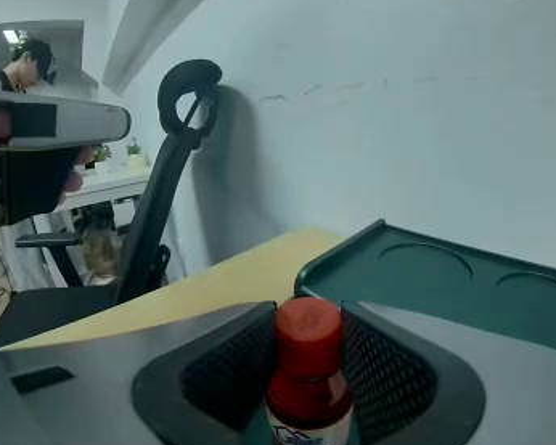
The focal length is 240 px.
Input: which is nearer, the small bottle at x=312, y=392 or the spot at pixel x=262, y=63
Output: The small bottle at x=312, y=392.
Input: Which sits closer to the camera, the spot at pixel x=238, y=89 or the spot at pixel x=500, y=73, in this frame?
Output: The spot at pixel x=500, y=73.
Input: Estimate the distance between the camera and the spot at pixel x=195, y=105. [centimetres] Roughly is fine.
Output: 54 cm.
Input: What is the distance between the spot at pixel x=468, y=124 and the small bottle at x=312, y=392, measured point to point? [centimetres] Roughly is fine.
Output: 30 cm.
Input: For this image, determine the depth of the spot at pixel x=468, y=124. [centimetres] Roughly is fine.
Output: 21 cm.
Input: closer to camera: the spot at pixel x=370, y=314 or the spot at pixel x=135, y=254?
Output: The spot at pixel x=370, y=314.
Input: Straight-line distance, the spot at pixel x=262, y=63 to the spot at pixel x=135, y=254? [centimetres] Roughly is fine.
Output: 43 cm.
